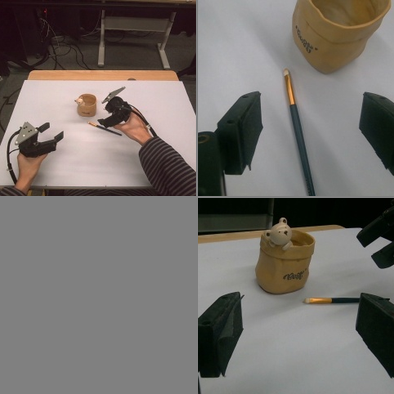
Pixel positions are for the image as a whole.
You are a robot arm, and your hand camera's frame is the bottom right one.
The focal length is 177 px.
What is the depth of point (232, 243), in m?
0.399
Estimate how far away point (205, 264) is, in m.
0.312
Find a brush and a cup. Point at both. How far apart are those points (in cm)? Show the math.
Brush: at (337, 299), depth: about 27.0 cm
Cup: at (284, 263), depth: about 23.8 cm
Gap across the image: about 9.5 cm
Depth gap = 27.0 - 23.8 = 3.2 cm
Distance = sqrt(gap across the image^2 + depth gap^2) = sqrt(9.5^2 + 3.2^2) = 10.0 cm
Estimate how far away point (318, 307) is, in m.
0.260
